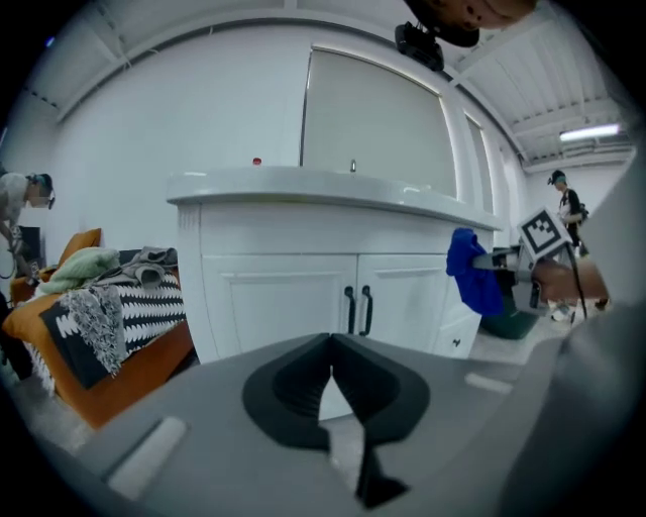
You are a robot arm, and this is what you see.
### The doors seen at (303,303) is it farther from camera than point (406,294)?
No.

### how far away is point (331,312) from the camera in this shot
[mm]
About 292 mm.

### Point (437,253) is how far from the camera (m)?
About 0.342 m.

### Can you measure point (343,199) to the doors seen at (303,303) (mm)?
About 199 mm.

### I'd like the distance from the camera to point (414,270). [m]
About 0.328 m.

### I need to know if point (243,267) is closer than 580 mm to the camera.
Yes.

